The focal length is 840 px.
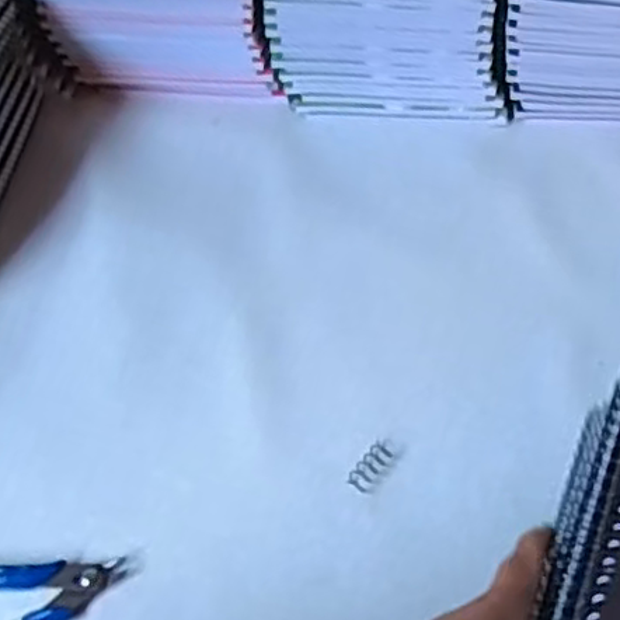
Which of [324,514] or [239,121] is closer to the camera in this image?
[324,514]

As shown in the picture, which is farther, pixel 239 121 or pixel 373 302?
pixel 239 121

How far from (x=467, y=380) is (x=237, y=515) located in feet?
0.491

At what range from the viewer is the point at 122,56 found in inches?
23.96

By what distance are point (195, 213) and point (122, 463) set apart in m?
0.181

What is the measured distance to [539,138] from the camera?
0.600m

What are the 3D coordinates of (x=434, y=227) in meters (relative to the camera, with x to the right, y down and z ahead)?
(0.083, -0.055, 0.552)

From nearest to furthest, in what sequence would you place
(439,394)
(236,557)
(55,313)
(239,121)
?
1. (236,557)
2. (439,394)
3. (55,313)
4. (239,121)

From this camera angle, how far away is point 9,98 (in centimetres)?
60.2

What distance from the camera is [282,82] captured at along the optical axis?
23.96 inches

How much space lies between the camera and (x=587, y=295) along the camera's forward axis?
1.679 ft

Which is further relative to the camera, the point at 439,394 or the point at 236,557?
the point at 439,394

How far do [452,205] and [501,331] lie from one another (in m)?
0.105

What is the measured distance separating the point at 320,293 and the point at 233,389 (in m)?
0.083

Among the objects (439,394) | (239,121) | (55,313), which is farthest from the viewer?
(239,121)

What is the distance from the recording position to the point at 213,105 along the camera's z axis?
634 mm

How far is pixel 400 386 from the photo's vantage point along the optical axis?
0.486m

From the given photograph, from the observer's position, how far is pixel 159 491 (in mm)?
457

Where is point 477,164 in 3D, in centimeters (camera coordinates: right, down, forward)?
(11.9, -10.3, 58.6)

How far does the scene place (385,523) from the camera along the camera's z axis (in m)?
0.438

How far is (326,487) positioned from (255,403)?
0.219ft

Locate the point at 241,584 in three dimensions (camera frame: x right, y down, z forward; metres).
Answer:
(-0.033, 0.135, 0.425)

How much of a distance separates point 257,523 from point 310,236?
195 mm
